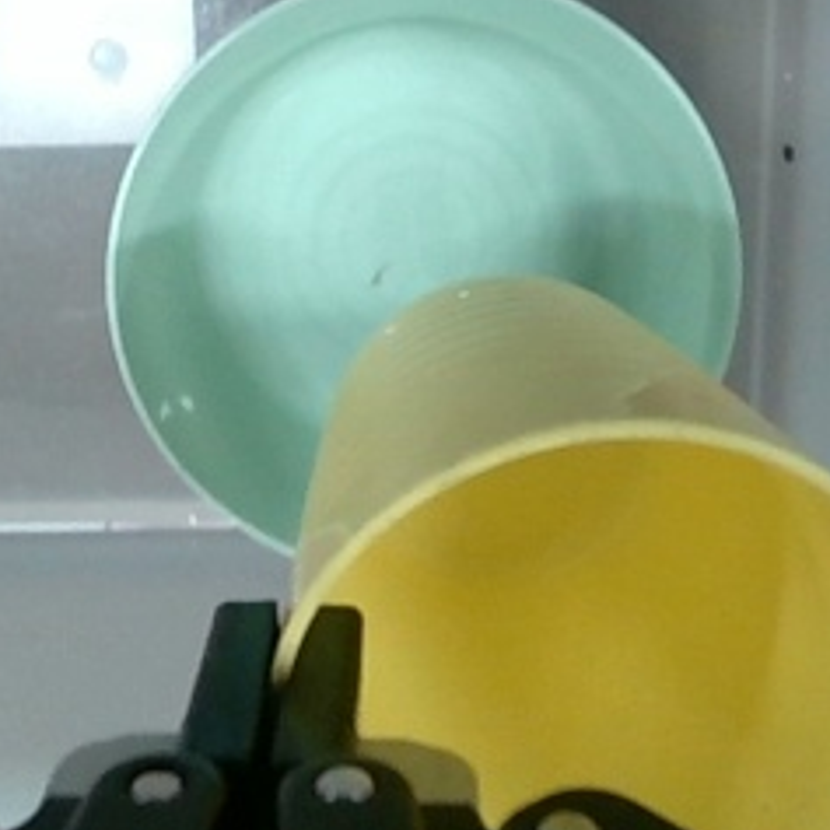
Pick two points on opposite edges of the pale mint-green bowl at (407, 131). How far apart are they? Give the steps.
True size ≈ 12.0 cm
Edges: (117, 342), (691, 108)
Size in pixels = sqrt((691 - 117)^2 + (342 - 108)^2) = 620 px
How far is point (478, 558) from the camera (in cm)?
23.0
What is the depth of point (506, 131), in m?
0.298
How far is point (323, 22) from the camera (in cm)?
27.9
